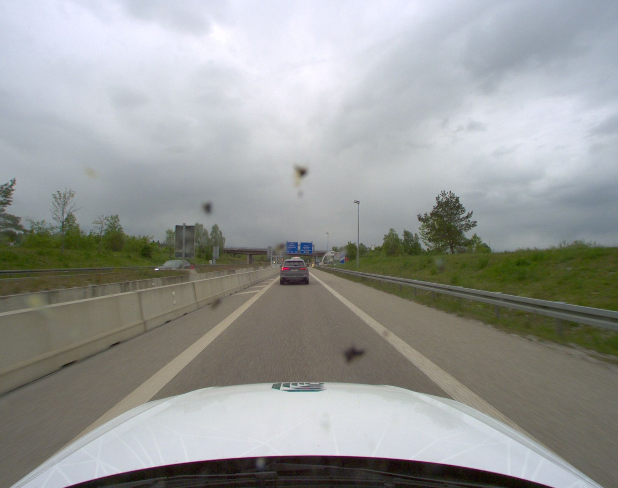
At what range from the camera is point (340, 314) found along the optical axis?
9207 millimetres

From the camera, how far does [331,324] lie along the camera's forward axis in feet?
25.5

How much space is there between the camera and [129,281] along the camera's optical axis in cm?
1169

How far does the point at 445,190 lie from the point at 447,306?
29.3 metres

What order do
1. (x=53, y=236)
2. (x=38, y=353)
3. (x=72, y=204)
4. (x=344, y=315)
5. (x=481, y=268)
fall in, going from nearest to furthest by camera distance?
(x=38, y=353), (x=344, y=315), (x=481, y=268), (x=72, y=204), (x=53, y=236)

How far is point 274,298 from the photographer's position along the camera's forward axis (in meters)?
13.3

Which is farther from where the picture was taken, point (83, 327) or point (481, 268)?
point (481, 268)

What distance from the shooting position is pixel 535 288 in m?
13.1

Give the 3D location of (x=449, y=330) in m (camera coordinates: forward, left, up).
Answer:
(7.04, -3.02, -1.87)

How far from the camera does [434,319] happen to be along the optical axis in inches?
334

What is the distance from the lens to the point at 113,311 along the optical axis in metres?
5.83

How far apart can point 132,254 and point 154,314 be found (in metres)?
58.6

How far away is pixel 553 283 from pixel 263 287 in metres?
13.8

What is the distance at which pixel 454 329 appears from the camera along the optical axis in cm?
710

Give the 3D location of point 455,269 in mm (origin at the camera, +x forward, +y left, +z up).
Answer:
(22771, -10116, -1750)

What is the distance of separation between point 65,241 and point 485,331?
58408 millimetres

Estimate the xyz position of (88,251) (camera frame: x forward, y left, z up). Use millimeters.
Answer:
(44664, 31770, -1039)

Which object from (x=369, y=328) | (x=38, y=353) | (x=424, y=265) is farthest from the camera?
(x=424, y=265)

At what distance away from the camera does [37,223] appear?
142 feet

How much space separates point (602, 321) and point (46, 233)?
56.0 meters

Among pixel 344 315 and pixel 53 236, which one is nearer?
pixel 344 315

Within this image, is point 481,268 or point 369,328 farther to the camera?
point 481,268

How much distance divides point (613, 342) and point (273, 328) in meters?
7.47
